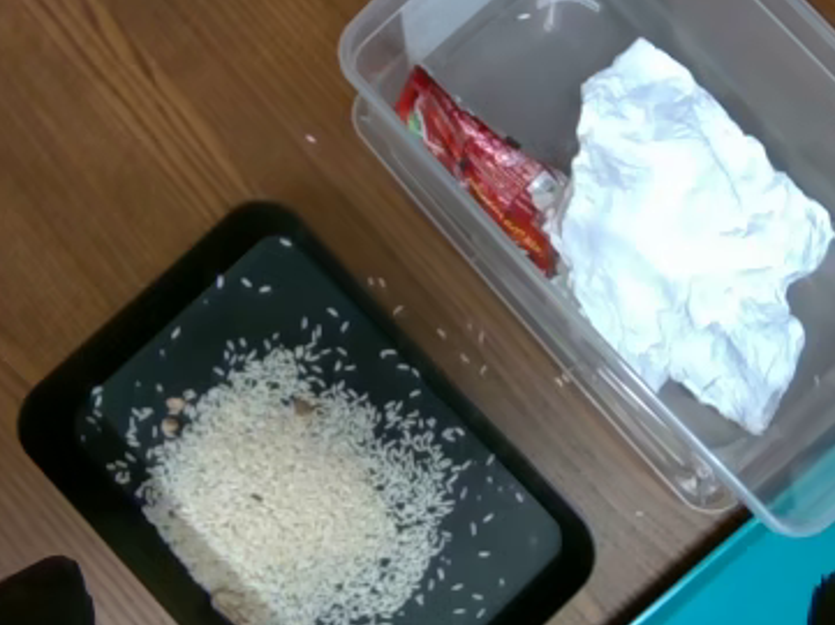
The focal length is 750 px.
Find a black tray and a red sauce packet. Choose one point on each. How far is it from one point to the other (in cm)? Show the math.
Black tray: pixel (151, 357), depth ≈ 43.0 cm
Red sauce packet: pixel (489, 167), depth ≈ 42.9 cm
Difference in the image plane ≈ 22.2 cm
Depth difference = 43.0 - 42.9 = 0.1 cm
Distance = √(difference in the image plane² + depth difference²) = √(22.2² + 0.1²) = 22.2 cm
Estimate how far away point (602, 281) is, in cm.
40.9
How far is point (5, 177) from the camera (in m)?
0.439
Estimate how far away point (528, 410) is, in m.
0.436
